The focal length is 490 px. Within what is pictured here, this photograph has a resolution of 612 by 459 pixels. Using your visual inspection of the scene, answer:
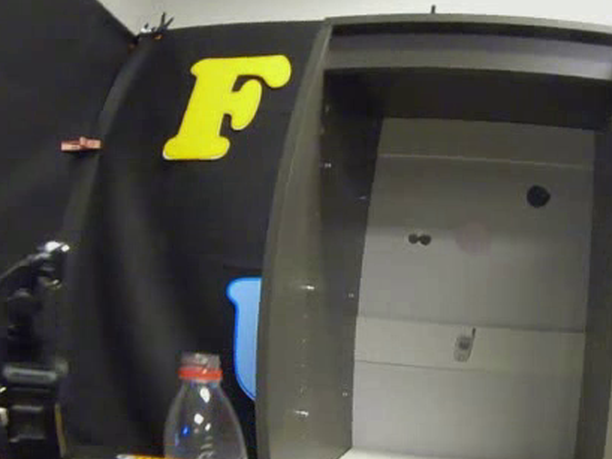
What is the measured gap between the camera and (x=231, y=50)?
128.0 centimetres

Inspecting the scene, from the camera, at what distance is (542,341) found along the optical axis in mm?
639

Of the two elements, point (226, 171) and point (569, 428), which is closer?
point (569, 428)

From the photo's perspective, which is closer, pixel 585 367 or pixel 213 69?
pixel 585 367

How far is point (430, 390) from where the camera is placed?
69.1 cm

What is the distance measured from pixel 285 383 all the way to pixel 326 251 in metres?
0.208

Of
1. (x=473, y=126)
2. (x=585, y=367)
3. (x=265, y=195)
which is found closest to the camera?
(x=585, y=367)

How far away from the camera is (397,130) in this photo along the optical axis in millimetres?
828

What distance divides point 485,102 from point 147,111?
1006 millimetres

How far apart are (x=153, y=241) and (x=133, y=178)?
21.9 cm

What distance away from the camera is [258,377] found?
47.9 cm

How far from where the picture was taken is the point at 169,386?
41.46 inches

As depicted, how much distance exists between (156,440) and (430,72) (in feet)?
3.442

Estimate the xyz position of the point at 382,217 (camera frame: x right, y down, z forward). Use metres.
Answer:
(0.127, -0.022, 0.794)

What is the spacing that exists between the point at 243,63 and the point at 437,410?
42.28 inches

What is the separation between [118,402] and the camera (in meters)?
1.089

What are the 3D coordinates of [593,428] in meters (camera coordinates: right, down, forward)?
(0.352, 0.297, 0.486)

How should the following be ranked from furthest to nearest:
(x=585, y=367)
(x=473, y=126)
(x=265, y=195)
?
(x=265, y=195) → (x=473, y=126) → (x=585, y=367)

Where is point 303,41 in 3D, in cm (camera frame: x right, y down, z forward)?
(-5.1, -54.7, 118.2)

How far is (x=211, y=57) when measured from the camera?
130.1 centimetres

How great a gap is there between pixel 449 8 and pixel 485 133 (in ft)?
2.254

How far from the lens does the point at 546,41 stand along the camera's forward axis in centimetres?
49.8

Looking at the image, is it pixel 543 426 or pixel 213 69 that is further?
pixel 213 69
